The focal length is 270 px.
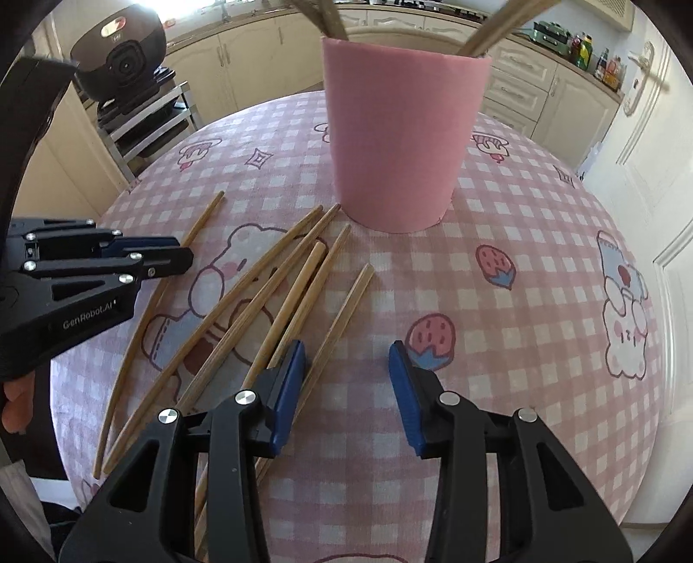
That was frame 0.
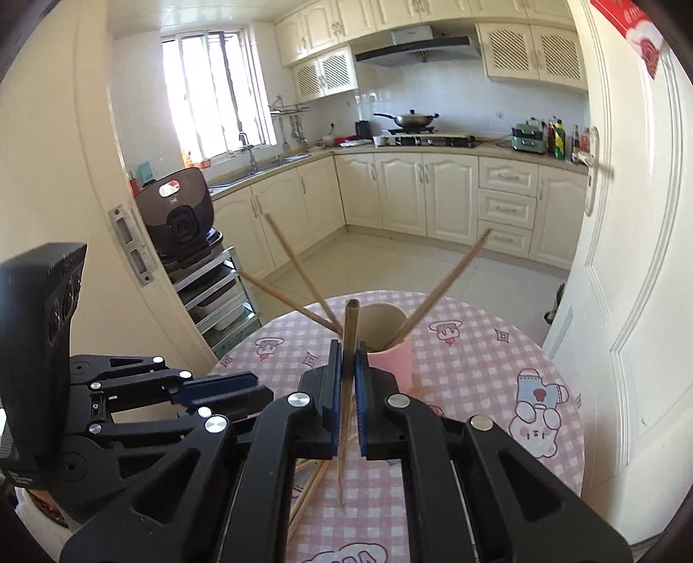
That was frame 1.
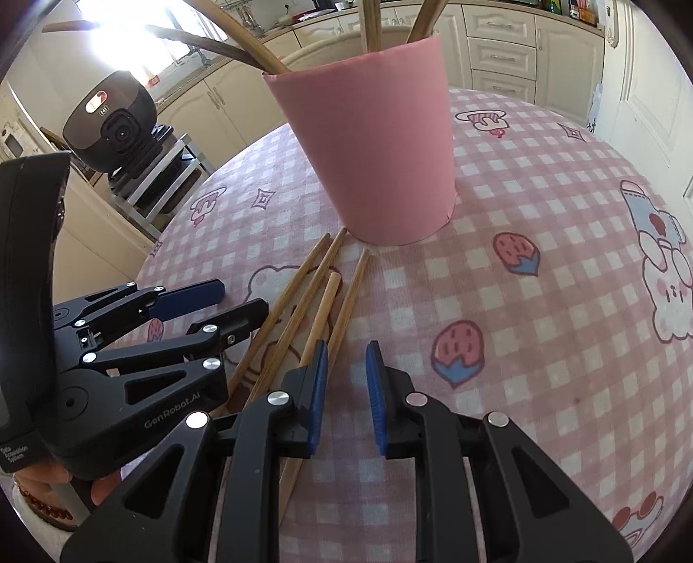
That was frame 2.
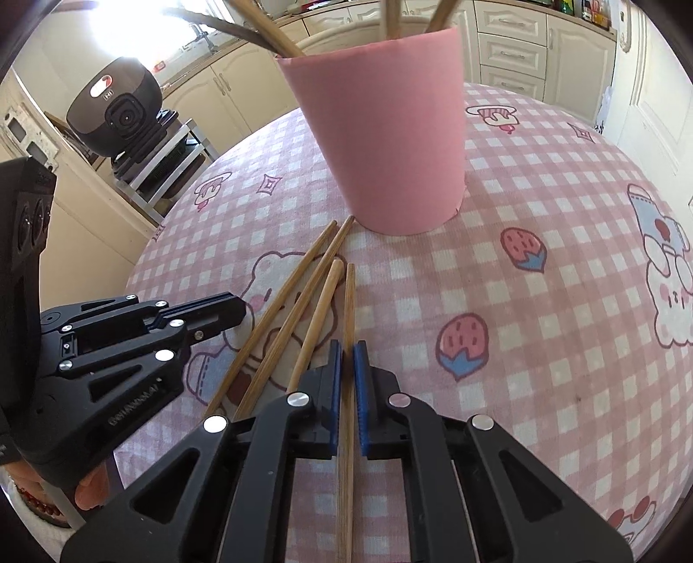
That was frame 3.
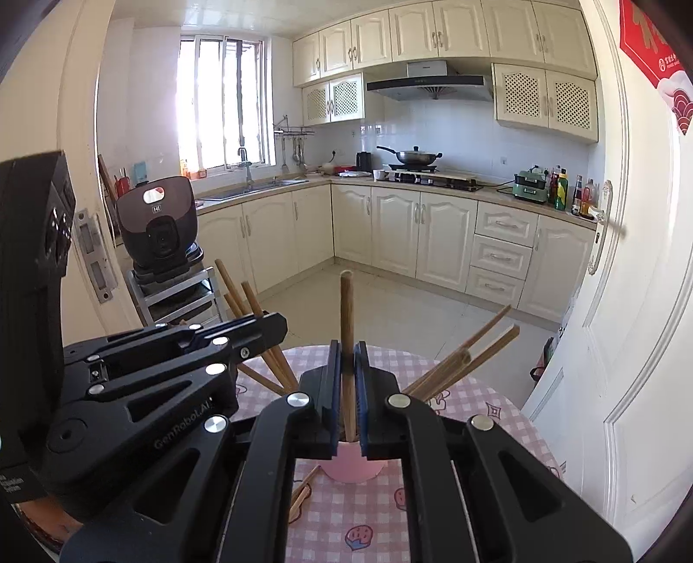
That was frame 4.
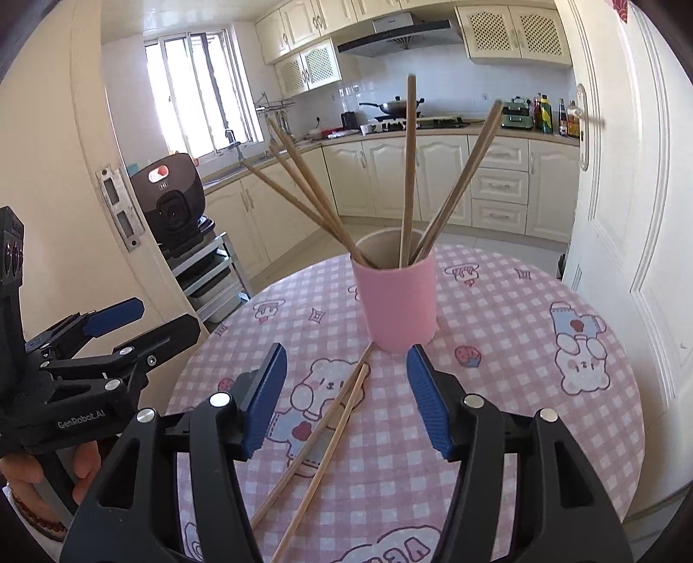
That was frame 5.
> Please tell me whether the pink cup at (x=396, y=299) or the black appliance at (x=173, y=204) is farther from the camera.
the black appliance
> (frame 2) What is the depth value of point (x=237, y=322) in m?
0.134 m
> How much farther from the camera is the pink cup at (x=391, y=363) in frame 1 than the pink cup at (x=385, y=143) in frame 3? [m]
0.172 m
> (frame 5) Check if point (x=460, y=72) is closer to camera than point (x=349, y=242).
nope
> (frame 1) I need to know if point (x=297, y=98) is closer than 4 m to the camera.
yep
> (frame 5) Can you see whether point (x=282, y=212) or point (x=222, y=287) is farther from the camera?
point (x=282, y=212)
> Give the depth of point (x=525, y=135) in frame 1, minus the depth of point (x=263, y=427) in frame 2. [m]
1.154 m
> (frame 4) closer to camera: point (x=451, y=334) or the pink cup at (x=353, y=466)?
the pink cup at (x=353, y=466)
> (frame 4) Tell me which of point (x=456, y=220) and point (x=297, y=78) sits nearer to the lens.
point (x=456, y=220)
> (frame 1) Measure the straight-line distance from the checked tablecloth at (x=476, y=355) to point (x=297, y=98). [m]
2.815 m
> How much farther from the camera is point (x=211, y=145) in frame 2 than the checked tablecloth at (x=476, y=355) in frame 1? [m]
0.924 m
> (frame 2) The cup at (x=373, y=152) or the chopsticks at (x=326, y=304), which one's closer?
the cup
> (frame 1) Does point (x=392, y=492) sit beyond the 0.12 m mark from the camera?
yep
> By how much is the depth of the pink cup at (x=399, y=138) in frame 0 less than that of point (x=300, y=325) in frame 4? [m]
1.559 m
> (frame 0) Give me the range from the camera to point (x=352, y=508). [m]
0.089 m
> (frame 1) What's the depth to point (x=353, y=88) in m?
1.862 m
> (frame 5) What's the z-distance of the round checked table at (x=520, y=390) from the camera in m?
0.199 m
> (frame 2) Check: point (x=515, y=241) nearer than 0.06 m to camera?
nope
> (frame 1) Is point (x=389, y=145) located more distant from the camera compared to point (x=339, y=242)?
nope
